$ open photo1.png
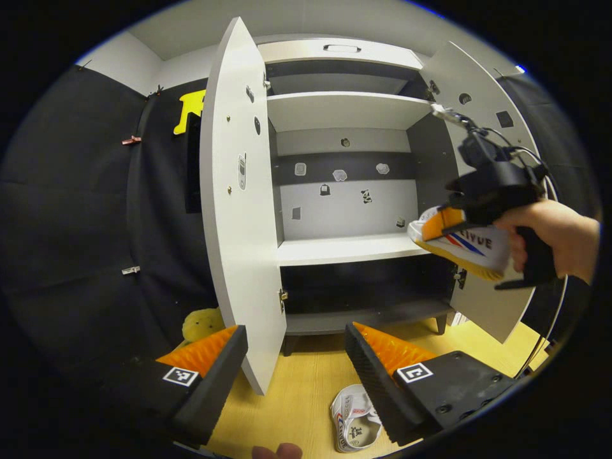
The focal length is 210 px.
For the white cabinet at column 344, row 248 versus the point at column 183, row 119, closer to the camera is the white cabinet at column 344, row 248.
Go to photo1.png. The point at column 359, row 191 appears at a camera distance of 27 inches.
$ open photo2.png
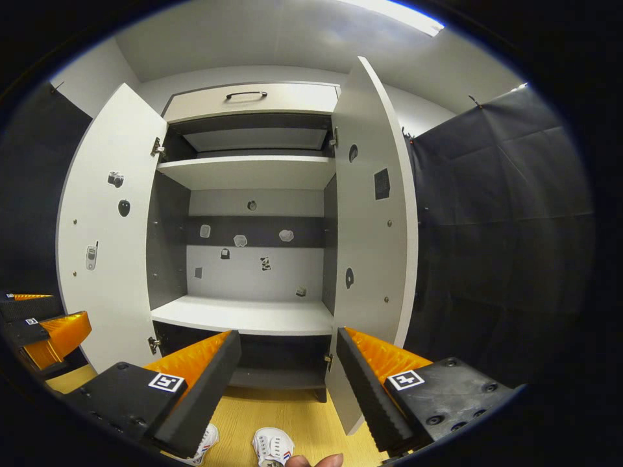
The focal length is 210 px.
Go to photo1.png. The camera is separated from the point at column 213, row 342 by 4 inches.
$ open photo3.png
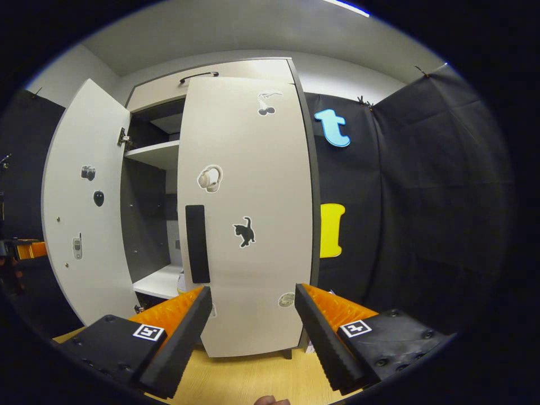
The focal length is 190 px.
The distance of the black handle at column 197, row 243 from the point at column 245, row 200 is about 5 inches.
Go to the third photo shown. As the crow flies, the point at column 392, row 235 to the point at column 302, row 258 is 32 inches.
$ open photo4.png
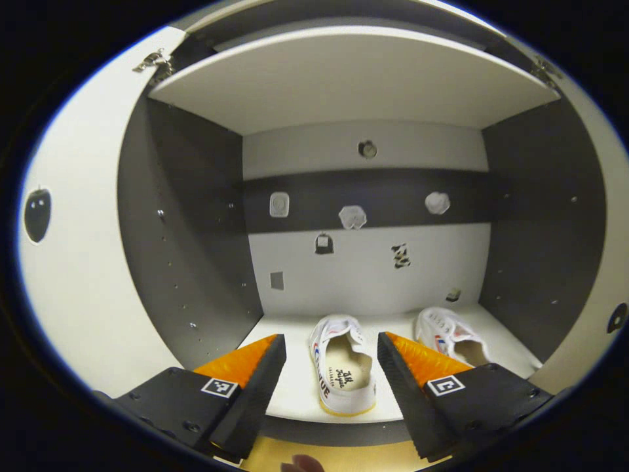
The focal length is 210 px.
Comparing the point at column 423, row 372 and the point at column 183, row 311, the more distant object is the point at column 183, row 311.
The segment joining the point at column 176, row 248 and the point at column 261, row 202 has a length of 8 inches.
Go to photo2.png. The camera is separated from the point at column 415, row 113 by 48 inches.
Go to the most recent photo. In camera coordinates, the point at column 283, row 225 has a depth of 15 inches.
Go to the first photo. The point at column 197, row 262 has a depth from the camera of 32 inches.
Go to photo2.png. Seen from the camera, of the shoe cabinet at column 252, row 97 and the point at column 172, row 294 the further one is the point at column 172, row 294.
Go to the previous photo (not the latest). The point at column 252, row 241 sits 13 inches from the camera.
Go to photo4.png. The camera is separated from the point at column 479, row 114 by 8 inches.
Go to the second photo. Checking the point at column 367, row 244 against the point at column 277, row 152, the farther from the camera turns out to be the point at column 277, row 152.
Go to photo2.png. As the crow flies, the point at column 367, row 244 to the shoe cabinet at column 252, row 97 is 20 inches.
